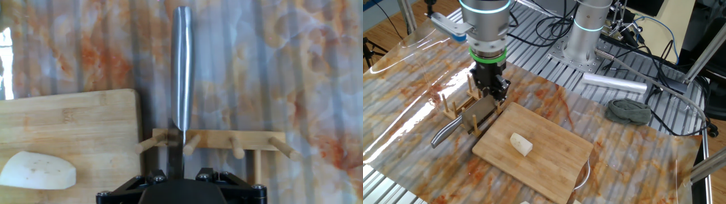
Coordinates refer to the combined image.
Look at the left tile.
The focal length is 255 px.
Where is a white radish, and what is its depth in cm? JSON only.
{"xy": [37, 169], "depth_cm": 30.6}
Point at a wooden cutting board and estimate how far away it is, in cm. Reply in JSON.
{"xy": [67, 118], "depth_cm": 33.3}
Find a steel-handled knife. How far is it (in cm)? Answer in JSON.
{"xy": [181, 67], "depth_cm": 23.8}
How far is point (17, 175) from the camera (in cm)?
30.3
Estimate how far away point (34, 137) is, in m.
0.339
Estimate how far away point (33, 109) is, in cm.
34.1
